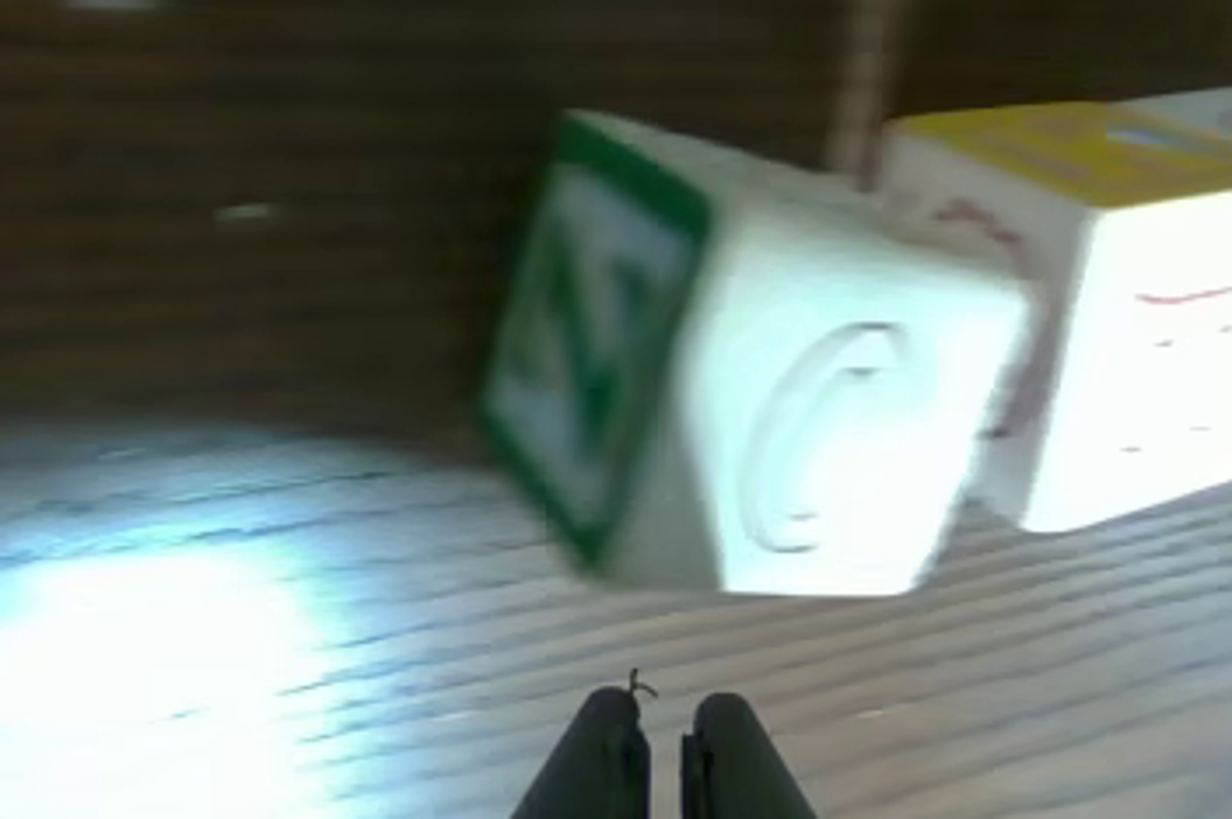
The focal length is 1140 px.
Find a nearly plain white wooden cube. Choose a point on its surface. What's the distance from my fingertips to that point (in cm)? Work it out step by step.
Where the fingertips would meet: at (655, 751), depth ≈ 9.5 cm
Nearly plain white wooden cube: at (747, 400), depth ≈ 7.8 cm
Forward = object depth - fingertip depth = 7.8 - 9.5 = -1.7 cm
Right of the fingertips ≈ 0.6 cm
Down from the fingertips ≈ -3.0 cm
Straight-line distance = √(forward² + right² + down²) = √((-1.7)² + 0.6² + (-3.0)²) = 3.5 cm
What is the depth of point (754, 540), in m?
0.09
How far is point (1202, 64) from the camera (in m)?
0.13
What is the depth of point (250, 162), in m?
0.09
